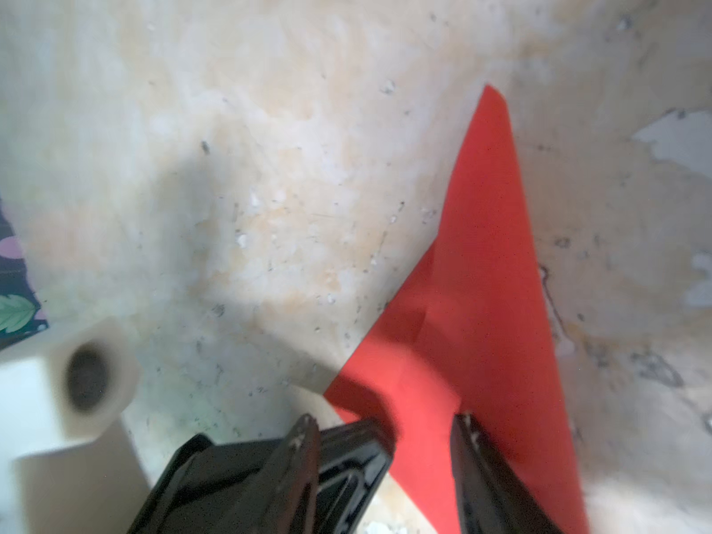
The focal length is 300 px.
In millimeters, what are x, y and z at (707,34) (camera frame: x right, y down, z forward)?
(72, -45, 55)

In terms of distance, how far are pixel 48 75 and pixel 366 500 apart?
1.169 feet

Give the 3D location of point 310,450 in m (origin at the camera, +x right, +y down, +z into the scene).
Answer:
(-0.013, 0.051, 0.092)

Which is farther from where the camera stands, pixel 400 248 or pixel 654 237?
pixel 400 248

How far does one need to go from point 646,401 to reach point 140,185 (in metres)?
0.268

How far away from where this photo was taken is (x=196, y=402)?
0.239 m

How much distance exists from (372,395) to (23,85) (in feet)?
1.300

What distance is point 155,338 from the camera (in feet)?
0.832

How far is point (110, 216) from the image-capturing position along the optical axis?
246mm

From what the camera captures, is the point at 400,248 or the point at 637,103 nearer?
the point at 637,103

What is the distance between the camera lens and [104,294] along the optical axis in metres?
0.297

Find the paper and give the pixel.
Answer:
[468,301]

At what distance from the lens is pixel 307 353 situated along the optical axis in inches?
5.88

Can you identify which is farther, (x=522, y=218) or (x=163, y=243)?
(x=163, y=243)

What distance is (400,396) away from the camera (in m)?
0.118

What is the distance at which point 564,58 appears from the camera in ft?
0.225

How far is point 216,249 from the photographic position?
17.3 cm

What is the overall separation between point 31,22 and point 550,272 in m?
0.385
